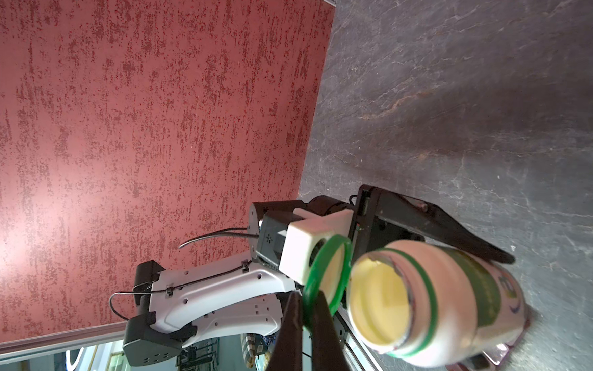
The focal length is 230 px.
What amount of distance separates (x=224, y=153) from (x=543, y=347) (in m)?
0.698

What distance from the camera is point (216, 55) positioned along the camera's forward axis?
599 millimetres

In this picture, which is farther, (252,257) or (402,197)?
(252,257)

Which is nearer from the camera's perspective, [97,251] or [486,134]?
[486,134]

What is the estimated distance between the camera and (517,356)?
0.259 meters

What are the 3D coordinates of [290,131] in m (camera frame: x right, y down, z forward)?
(-0.018, -0.168, 0.750)

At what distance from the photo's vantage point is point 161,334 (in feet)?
1.021

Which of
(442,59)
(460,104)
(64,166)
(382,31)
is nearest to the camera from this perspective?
(460,104)

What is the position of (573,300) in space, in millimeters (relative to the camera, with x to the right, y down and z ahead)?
(276, 107, 223)

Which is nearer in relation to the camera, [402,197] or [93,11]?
[402,197]

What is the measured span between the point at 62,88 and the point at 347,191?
663 millimetres

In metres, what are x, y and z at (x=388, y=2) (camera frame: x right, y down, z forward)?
(0.191, -0.354, 0.450)

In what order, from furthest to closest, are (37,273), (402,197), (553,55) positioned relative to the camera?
1. (37,273)
2. (553,55)
3. (402,197)

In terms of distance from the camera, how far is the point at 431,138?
35.8 centimetres

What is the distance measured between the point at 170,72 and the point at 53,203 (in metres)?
0.399

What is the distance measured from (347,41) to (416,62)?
0.243 metres

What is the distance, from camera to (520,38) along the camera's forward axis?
0.865 ft

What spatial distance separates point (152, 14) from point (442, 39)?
0.610m

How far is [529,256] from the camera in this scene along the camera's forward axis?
0.827ft

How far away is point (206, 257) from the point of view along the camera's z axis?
0.763m

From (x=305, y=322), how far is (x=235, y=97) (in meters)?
0.654

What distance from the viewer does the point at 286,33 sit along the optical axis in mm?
652

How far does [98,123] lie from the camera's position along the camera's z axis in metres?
0.545
